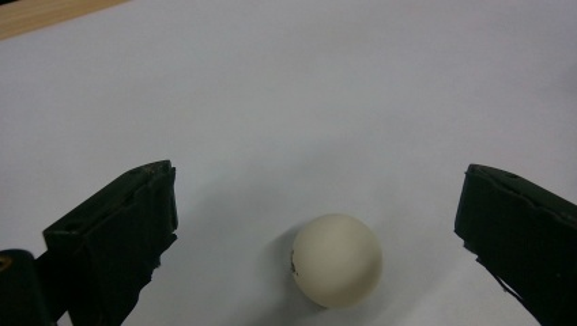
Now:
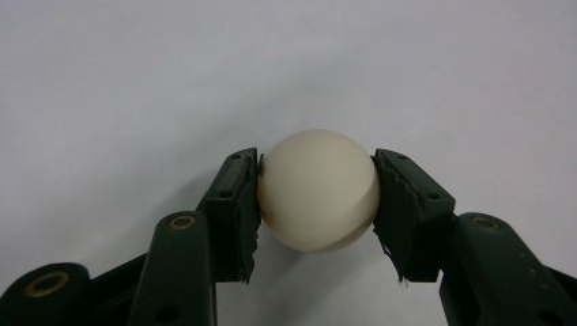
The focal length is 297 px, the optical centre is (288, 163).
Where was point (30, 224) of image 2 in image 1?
hidden
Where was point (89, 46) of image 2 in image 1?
[142, 135]
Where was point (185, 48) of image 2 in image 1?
[219, 136]
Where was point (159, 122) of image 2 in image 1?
[195, 197]
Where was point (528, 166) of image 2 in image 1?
hidden
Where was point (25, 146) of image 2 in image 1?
hidden
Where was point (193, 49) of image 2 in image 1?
[226, 137]
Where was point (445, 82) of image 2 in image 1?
[438, 162]
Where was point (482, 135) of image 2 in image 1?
hidden
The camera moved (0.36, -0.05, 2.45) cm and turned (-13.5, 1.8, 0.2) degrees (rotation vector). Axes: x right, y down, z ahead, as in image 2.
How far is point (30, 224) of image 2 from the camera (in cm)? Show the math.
In image 1: hidden, so can't triangulate
Depth by eye: about 12.3 cm
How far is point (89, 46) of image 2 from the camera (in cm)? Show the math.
In image 1: (142, 135)
Lens distortion: small
Corrected for the turn = (142, 135) rotated by (13.5, -1.8, -0.2) degrees = (122, 61)
Shift in x = 122 - 89 = 33 px
Pixels from centre = 122 - 288 = -166 px
Depth = (focal length * move right - pixels from centre * move ahead) / shift = (297 * 0.36 - (-166) * 2.45) / 33 = (106.92 - (-406.7)) / 33 = 513.62 / 33 = 15.6 cm
